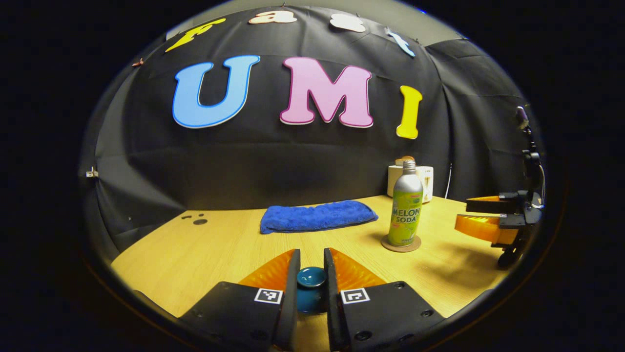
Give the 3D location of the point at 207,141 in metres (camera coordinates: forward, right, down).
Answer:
(0.454, -0.387, -0.155)

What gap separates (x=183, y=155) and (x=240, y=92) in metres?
0.337

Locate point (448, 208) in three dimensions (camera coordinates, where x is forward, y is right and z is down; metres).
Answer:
(0.465, 0.549, 0.133)

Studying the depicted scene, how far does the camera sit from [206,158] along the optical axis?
1.550 ft

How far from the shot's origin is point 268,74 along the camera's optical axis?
1.464ft

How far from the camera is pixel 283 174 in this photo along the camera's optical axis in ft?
1.915

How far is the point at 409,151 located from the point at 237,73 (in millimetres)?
891

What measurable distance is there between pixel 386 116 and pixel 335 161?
36.2cm

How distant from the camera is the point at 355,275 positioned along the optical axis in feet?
0.273

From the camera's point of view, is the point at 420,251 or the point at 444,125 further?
the point at 444,125

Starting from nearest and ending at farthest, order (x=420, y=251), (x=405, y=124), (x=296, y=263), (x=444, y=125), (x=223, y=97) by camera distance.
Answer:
1. (x=296, y=263)
2. (x=420, y=251)
3. (x=223, y=97)
4. (x=405, y=124)
5. (x=444, y=125)

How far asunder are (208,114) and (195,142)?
122 mm

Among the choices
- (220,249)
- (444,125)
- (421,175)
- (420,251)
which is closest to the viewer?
(420,251)

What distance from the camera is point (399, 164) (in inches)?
27.48

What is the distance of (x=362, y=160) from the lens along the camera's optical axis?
66.5 cm

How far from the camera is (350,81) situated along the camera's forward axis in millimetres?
543

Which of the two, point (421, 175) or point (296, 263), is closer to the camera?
point (296, 263)

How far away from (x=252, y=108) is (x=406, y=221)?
0.591m

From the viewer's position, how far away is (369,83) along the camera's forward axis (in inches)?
22.53

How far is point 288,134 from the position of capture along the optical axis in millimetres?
544

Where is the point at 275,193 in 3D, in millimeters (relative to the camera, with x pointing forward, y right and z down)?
(597, -158, 62)

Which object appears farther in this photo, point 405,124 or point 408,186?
point 405,124

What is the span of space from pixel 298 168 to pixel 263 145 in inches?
6.38
